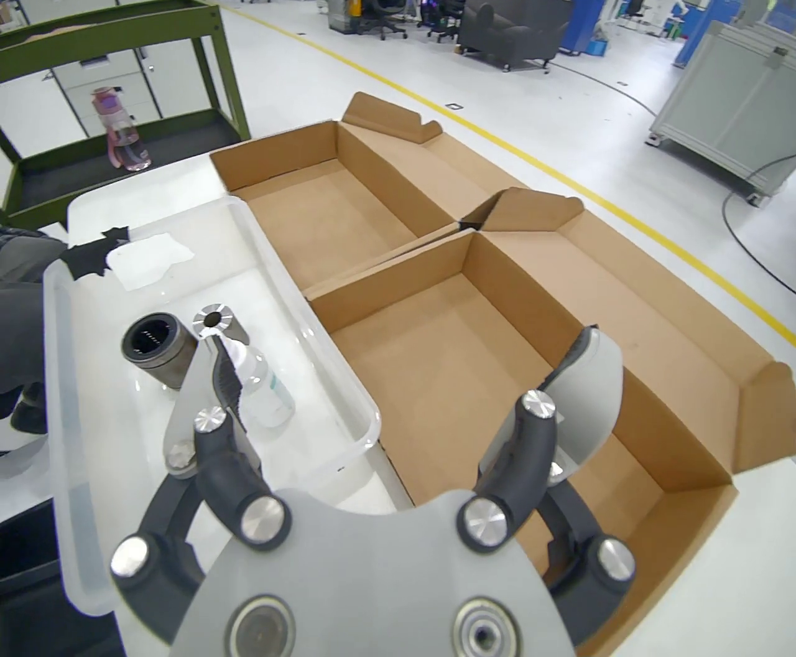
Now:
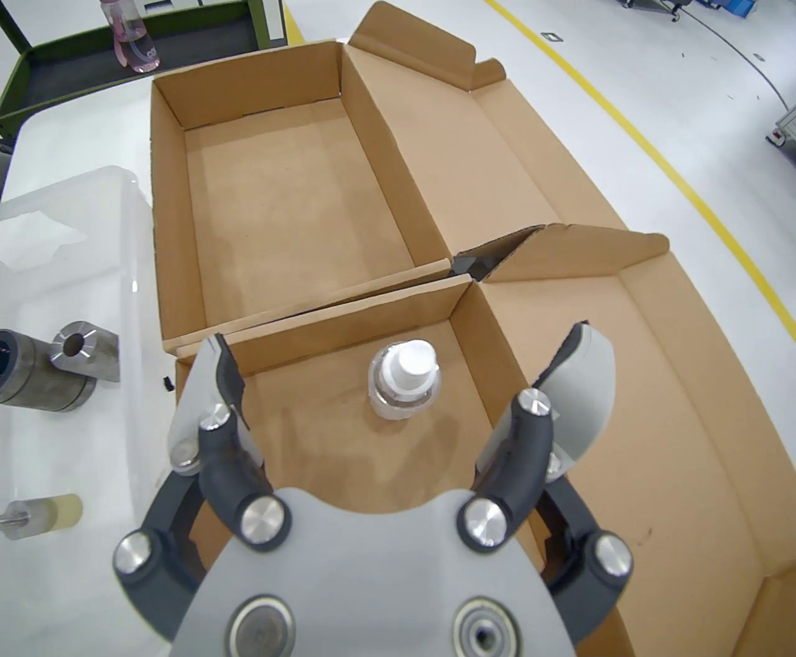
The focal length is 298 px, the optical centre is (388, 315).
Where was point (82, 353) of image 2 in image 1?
[220, 325]
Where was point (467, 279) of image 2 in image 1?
[470, 230]
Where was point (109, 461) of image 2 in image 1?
[240, 417]
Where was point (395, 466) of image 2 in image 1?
[460, 364]
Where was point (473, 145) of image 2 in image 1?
[440, 171]
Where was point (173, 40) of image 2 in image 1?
[156, 143]
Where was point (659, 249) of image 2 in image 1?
[579, 208]
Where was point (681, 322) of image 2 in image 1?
[607, 247]
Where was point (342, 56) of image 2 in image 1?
[339, 129]
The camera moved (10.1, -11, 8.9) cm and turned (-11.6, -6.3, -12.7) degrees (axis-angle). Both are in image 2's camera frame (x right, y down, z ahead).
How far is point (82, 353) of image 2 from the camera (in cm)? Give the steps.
Match in image 1: (220, 325)
Lens distortion: too large to triangulate
Depth by eye ≈ 20.6 cm
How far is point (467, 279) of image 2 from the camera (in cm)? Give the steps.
Match in image 1: (470, 230)
Lens distortion: small
Corrected for the turn = (470, 230) rotated by (11.6, 6.3, 12.7) degrees = (541, 182)
Disparity in y = 182 - 279 = -97 px
Pixels from centre = 182 - 315 = -133 px
Depth = (focal length · move down - pixels from centre · move ahead) / disparity = (298 · (-11) - (-133) · 8.9) / (-97) = (-3278 - (-1183.7)) / (-97) = -2094.3 / (-97) = 21.6 cm
